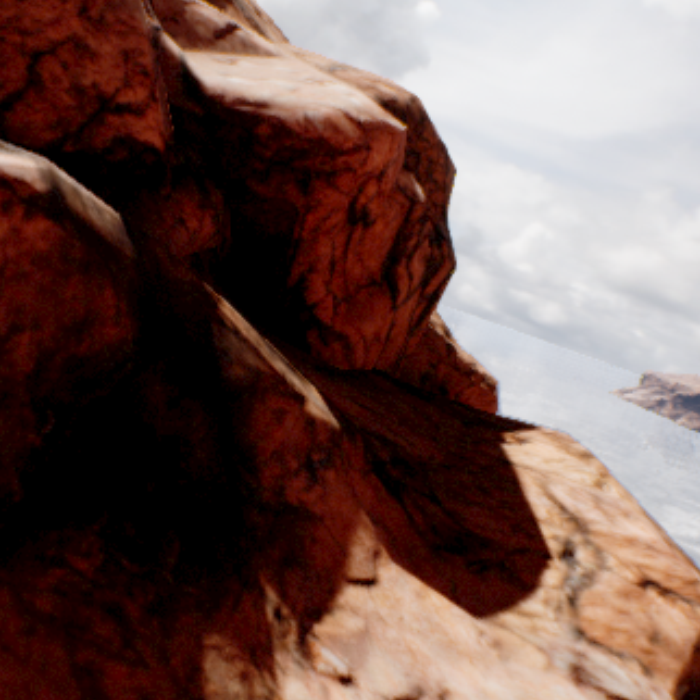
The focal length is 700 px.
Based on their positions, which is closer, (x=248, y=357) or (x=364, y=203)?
(x=248, y=357)

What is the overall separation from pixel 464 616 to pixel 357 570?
177 cm

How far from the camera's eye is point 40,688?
18.8ft

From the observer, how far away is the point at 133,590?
702cm

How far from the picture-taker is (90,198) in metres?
8.13

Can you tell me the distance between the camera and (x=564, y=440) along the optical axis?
1847cm

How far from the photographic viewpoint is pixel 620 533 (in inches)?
551

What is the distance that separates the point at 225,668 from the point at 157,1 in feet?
46.9

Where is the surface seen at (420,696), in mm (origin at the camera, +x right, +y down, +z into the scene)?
(808, 4237, 8565)

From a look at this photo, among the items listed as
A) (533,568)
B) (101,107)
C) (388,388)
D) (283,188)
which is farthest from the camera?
(388,388)

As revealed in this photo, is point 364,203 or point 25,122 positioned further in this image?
point 364,203

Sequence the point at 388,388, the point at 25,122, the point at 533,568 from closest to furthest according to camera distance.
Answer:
the point at 25,122 → the point at 533,568 → the point at 388,388

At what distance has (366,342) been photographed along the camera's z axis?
17.3m

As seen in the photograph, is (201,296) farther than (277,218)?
No

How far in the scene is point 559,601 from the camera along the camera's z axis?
467 inches

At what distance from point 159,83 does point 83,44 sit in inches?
57.9

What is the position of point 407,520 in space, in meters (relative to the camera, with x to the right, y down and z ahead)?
(0.88, 2.85, 11.75)

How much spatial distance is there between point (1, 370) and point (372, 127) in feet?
32.1

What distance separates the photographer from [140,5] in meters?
11.3

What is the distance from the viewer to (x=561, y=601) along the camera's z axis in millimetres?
11885

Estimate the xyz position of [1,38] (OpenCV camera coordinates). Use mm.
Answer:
(-5152, -4595, 9727)

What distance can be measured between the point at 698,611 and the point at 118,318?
1093cm

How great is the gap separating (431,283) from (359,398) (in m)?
7.63
